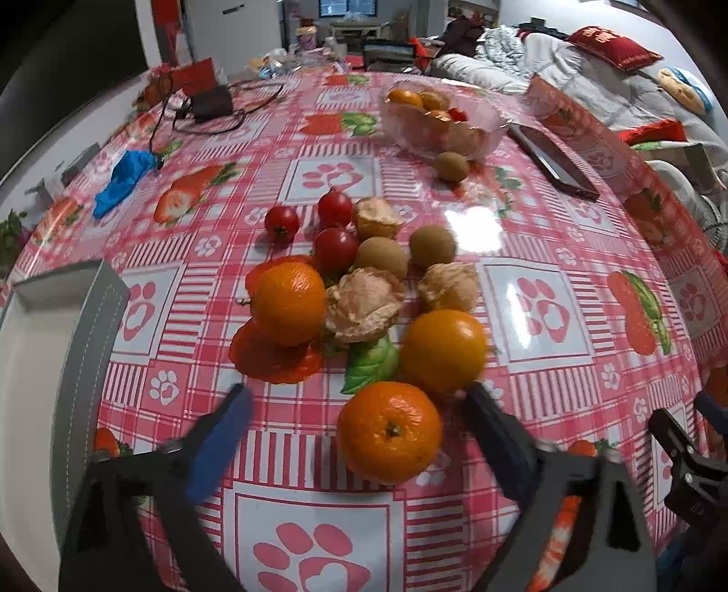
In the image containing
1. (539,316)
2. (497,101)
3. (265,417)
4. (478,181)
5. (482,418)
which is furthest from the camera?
(497,101)

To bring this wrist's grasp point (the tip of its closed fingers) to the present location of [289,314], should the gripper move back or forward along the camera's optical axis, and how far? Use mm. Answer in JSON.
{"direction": "back", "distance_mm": 25}

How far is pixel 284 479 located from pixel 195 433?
45mm

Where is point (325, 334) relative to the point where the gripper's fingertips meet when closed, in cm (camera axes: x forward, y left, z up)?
(0.1, 1.5, 2.4)

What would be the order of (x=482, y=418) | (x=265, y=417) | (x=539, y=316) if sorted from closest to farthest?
(x=482, y=418) → (x=265, y=417) → (x=539, y=316)

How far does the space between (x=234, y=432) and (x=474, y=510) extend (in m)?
0.10

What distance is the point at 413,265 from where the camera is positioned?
15.1cm

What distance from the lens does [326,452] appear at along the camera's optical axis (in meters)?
0.10

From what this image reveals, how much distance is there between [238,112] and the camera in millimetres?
313

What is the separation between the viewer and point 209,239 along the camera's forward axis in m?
0.17

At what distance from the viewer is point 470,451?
0.10m

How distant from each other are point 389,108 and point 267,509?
0.908 ft

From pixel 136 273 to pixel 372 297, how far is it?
0.561 feet

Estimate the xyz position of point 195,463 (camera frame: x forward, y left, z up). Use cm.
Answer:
(6.1, 4.6, -4.3)

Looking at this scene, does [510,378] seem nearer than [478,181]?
Yes

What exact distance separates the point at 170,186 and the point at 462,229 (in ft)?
0.86

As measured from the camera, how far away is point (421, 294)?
0.12 metres

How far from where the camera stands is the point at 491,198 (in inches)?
7.48

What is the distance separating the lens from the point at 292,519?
8.8 cm

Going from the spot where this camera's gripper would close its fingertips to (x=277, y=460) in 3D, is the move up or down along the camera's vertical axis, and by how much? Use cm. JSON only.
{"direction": "down", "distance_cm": 2.7}

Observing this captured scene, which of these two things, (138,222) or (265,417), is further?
(138,222)

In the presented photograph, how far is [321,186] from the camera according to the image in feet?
0.63

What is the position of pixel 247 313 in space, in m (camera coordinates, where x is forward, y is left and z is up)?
(0.137, 0.057, -0.002)

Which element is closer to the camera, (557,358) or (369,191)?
(557,358)

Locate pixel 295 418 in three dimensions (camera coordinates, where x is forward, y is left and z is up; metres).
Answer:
(0.111, 0.026, -0.046)

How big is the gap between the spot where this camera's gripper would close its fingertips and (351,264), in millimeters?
59

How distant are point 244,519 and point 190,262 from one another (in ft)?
0.49
